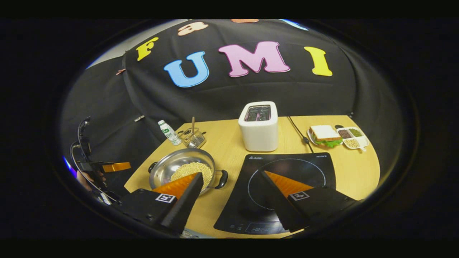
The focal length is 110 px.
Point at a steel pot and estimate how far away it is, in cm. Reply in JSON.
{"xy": [169, 166], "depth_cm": 40.7}
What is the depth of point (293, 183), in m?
0.095
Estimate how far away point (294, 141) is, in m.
0.393
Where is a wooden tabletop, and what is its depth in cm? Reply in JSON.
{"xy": [210, 210], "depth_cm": 25.6}
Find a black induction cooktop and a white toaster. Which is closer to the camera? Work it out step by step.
Black induction cooktop: pixel (287, 168), depth ≈ 25.5 cm
White toaster: pixel (259, 126), depth ≈ 31.7 cm
Compare the depths: 25.5 < 31.7
Closer to the camera: black induction cooktop
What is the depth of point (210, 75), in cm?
58.4
